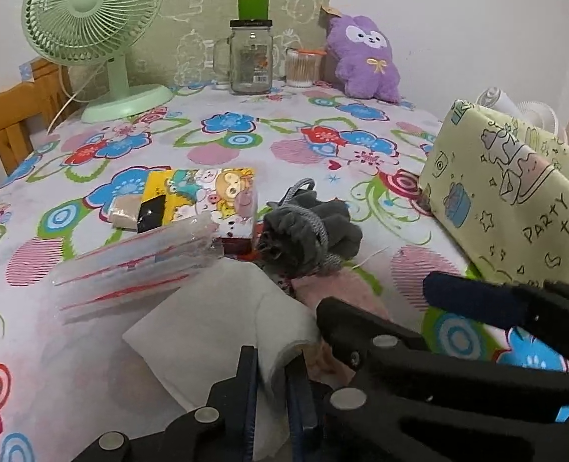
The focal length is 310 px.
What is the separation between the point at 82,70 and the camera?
49.0 cm

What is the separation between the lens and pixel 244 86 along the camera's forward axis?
0.493 m

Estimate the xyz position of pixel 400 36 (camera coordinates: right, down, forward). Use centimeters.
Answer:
(28.2, -48.5, 60.6)

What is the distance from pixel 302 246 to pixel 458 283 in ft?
0.262

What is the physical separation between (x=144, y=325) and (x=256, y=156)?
8.52 inches

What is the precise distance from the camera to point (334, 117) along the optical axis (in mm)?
428

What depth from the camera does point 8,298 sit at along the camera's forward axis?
150mm

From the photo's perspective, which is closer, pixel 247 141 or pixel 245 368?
pixel 245 368

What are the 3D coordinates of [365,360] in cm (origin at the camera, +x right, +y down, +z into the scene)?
(2.2, 3.4, 7.6)

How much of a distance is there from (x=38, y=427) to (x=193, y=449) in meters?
0.118

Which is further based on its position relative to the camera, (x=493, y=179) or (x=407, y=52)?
(x=407, y=52)

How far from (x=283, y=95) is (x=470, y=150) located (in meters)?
0.395

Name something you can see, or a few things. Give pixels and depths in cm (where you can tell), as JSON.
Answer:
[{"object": "white folded cloth", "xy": [214, 327], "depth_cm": 12.4}, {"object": "floral tablecloth", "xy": [214, 137], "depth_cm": 34.4}, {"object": "grey drawstring pouch", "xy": [305, 232], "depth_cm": 15.8}, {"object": "clear plastic packet", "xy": [144, 252]}]

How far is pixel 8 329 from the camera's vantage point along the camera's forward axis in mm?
132

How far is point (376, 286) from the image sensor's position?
0.181 m

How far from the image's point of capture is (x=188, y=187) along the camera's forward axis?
0.185 meters

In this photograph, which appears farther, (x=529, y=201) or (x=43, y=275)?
(x=43, y=275)

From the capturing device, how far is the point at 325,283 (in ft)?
0.577
